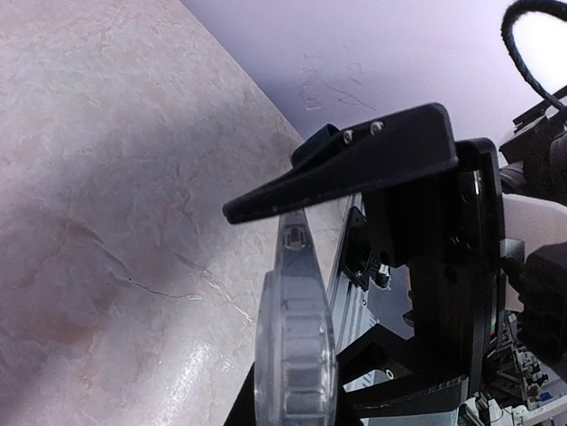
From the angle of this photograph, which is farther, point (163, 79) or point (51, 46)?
point (163, 79)

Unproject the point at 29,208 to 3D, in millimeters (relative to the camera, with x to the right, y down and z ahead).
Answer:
(-188, -4, 183)

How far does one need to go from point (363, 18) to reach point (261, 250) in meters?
0.513

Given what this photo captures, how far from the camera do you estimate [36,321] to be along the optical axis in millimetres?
153

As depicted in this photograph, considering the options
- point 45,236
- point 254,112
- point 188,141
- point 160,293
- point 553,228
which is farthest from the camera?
point 254,112

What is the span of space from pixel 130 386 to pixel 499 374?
11.261ft

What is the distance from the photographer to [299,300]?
0.062m

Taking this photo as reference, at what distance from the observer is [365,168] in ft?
0.313

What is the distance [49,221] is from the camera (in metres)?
0.192

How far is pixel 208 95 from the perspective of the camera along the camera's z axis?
451 mm

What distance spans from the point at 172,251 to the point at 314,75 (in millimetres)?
525

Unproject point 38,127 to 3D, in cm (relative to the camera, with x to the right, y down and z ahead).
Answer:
(-21.3, -7.4, 21.2)

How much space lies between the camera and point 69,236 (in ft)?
0.661

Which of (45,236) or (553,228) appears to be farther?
(45,236)

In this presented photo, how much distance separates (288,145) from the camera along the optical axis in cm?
56.9

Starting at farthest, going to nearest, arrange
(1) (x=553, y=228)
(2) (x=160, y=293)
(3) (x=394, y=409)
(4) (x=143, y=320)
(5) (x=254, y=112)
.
1. (5) (x=254, y=112)
2. (2) (x=160, y=293)
3. (4) (x=143, y=320)
4. (3) (x=394, y=409)
5. (1) (x=553, y=228)

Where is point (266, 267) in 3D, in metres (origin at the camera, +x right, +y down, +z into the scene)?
(-0.019, 0.062, 0.357)

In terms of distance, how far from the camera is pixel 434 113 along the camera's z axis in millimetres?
94

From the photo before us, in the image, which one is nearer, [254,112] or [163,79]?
[163,79]

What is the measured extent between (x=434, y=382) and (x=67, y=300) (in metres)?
0.223

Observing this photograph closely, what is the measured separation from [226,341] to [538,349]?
245mm

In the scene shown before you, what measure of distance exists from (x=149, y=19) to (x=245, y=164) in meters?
0.306

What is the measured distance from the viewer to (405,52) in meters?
0.565
